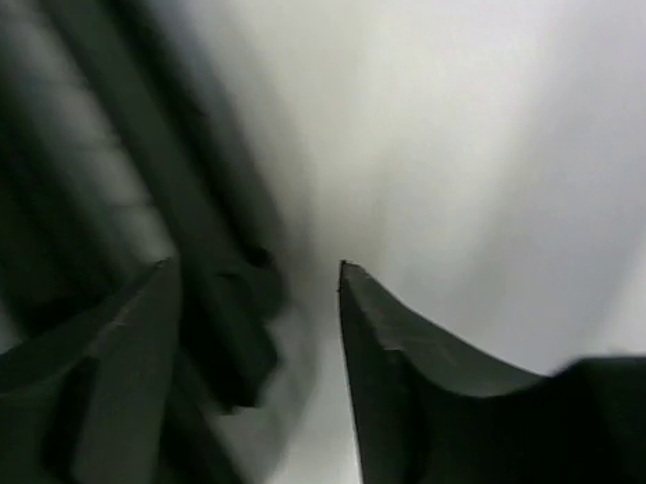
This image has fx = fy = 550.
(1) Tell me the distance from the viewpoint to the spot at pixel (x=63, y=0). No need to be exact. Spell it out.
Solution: fifteen centimetres
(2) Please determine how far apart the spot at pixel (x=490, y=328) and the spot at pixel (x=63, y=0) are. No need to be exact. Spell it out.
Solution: twenty centimetres
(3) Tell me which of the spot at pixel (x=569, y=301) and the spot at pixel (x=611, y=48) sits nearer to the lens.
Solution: the spot at pixel (x=611, y=48)
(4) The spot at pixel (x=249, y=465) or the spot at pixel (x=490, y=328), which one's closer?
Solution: the spot at pixel (x=249, y=465)
